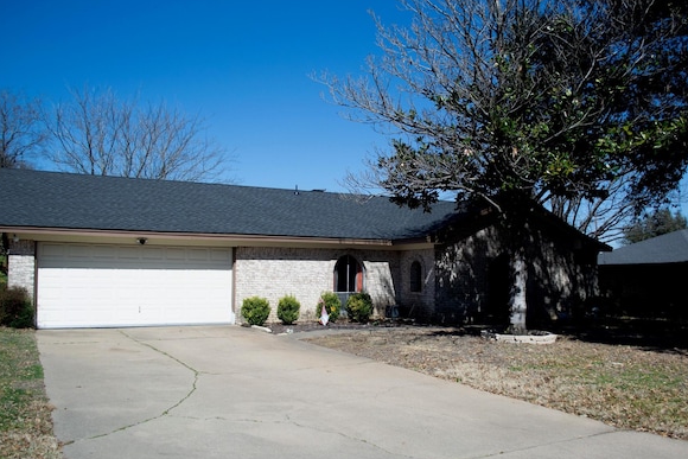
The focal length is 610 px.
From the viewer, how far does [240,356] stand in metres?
12.9

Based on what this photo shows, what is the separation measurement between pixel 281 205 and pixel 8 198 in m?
8.79

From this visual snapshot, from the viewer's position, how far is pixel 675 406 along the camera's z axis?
26.7 ft

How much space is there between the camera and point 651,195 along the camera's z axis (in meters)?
17.0

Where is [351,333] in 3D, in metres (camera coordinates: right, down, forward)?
(0.22, 2.95, 17.11)

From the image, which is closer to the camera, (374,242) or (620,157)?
(620,157)

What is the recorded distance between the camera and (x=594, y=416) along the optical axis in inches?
306

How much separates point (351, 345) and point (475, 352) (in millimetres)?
2999

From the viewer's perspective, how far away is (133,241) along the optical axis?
18201 millimetres

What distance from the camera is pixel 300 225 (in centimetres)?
2046

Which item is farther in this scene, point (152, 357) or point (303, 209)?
point (303, 209)

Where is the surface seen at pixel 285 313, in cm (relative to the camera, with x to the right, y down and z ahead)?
(-187, 269, 1936)

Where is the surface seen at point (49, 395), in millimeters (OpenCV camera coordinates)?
(-4117, 2321, 8546)

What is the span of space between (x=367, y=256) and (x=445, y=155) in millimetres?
7363

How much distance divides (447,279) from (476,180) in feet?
20.0

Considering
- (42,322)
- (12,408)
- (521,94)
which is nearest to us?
(12,408)

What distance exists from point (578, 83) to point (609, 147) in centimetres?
218

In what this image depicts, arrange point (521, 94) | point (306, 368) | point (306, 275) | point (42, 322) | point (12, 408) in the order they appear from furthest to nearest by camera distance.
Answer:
point (306, 275) → point (42, 322) → point (521, 94) → point (306, 368) → point (12, 408)

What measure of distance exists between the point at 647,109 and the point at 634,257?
15.6 meters

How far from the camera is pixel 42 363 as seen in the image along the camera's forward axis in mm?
11249

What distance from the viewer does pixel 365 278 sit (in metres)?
21.4

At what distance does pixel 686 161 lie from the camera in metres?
14.9

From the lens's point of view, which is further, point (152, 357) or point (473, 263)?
point (473, 263)
